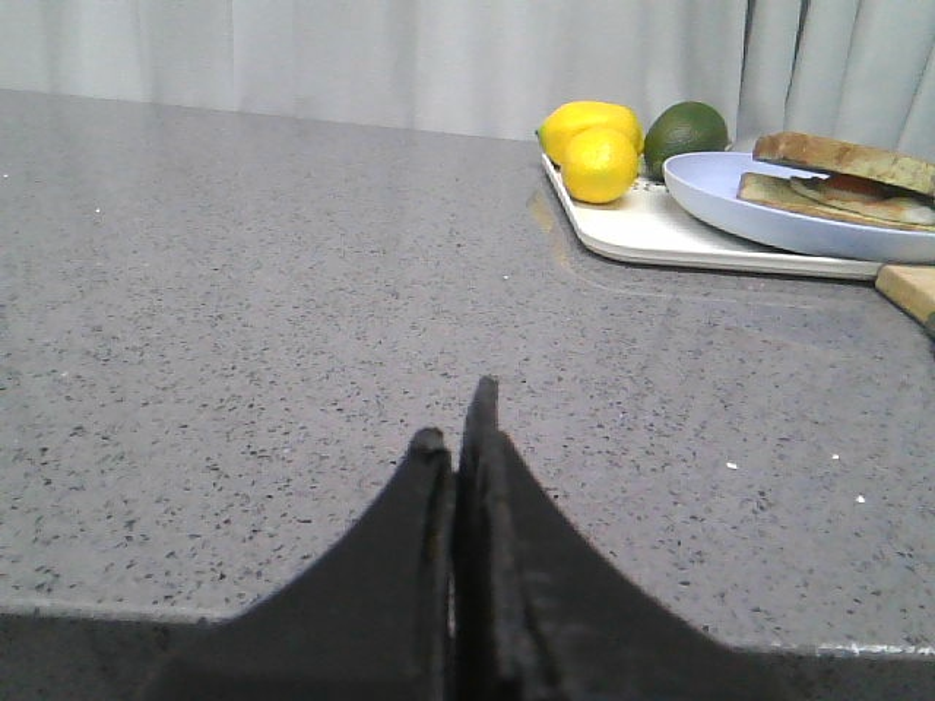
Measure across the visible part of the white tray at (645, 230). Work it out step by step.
Physical span ≈ 20.0 cm
Edge pixels: (562, 203), (874, 276)
Span in the image = √((874 - 562)² + (276 - 203)²) = 320 px
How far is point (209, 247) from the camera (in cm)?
40.8
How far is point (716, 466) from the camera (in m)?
0.261
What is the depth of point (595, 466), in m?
0.254
